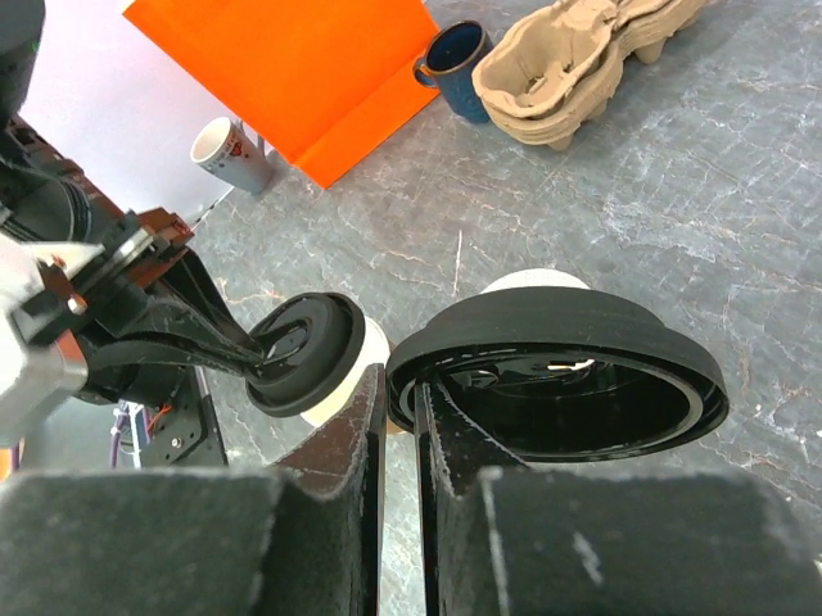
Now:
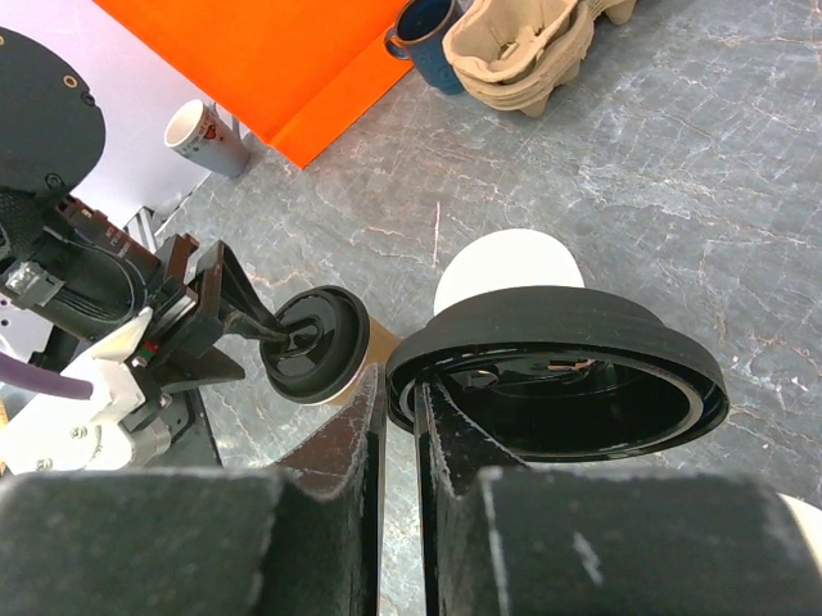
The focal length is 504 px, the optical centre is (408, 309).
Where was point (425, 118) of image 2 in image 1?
[450, 146]
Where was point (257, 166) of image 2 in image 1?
[280, 183]
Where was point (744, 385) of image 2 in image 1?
[767, 435]
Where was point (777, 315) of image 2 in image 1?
[802, 365]
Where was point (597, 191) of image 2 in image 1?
[621, 229]
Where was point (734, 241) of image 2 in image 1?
[759, 288]
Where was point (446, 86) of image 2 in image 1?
[472, 115]
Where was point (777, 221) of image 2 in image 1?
[804, 270]
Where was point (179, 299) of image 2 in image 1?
moved
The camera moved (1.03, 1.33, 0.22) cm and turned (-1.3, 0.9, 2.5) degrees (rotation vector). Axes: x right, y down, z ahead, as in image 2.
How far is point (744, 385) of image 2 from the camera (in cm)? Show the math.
Match in image 1: (767, 435)
Lens distortion: small
Corrected for the turn = (767, 435) rotated by (1.3, -0.9, -2.5) degrees = (758, 406)
Disparity in y = 406 − 385 = 21 px
Pixels from centre = 406 − 309 = 97 px
Depth = (focal length × move down − pixels from centre × move ahead) ÷ disparity = (504 × 1.33 − 97 × 0.22) ÷ 21 = (670.32 − 21.34) ÷ 21 = 648.98 ÷ 21 = 30.9 cm
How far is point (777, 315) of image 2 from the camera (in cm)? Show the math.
Match in image 1: (802, 365)
Lens distortion: small
Corrected for the turn = (802, 365) rotated by (1.3, -0.9, -2.5) degrees = (790, 336)
Disparity in y = 336 − 315 = 21 px
Pixels from centre = 336 − 309 = 27 px
Depth = (focal length × move down − pixels from centre × move ahead) ÷ disparity = (504 × 1.33 − 27 × 0.22) ÷ 21 = (670.32 − 5.94) ÷ 21 = 664.38 ÷ 21 = 31.6 cm
